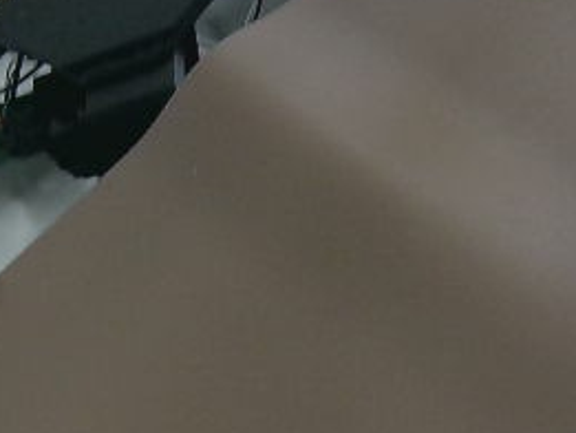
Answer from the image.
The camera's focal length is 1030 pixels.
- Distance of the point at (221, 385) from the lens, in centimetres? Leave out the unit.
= 42.2
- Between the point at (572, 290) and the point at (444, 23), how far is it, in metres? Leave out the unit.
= 0.147
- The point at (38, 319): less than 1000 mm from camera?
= Yes.
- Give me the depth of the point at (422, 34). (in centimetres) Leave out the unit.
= 47.2
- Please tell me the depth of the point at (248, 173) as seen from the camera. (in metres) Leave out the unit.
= 0.465
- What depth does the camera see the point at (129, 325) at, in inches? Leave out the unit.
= 18.0
